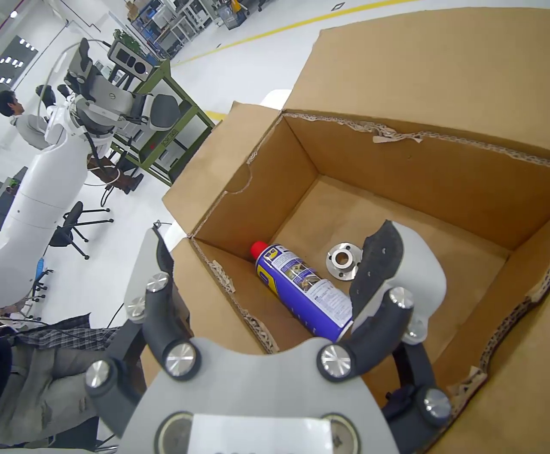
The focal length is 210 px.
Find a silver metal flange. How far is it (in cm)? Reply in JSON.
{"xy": [341, 260], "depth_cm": 31.0}
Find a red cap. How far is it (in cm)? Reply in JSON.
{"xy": [259, 249], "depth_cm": 34.6}
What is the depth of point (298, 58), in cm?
203.2
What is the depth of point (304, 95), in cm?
26.6
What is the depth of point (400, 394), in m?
0.067
